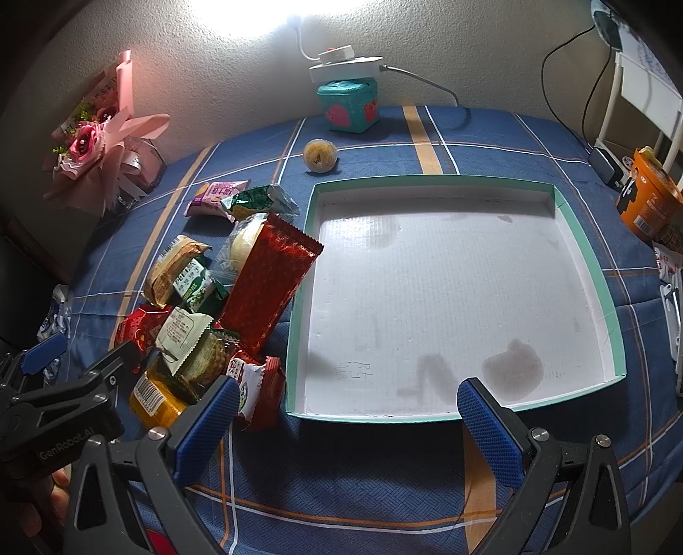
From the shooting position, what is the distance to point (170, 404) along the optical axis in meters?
0.176

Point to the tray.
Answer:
(593,273)

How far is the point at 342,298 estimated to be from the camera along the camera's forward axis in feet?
0.755

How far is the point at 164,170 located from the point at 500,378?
29.65 inches

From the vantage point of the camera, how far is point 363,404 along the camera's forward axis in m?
0.188

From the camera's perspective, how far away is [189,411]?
7.5cm

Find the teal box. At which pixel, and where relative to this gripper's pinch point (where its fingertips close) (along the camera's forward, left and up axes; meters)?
(348,107), offset (0.189, -0.006, 0.325)

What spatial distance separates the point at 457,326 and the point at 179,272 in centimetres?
29.8

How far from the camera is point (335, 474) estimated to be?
0.165 m

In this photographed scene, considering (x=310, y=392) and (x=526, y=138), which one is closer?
(x=310, y=392)

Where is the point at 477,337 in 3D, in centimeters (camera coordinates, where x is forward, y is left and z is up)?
(19.2, -10.7, -3.1)

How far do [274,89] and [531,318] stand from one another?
0.543 m

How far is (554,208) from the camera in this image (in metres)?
0.223

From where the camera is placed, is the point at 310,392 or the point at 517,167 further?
the point at 517,167

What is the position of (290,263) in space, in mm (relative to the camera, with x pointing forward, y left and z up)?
(198, 41, 28)

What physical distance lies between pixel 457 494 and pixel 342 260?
0.226 m

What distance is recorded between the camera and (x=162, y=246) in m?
0.330

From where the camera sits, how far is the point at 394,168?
298mm

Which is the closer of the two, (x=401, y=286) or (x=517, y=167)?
(x=401, y=286)
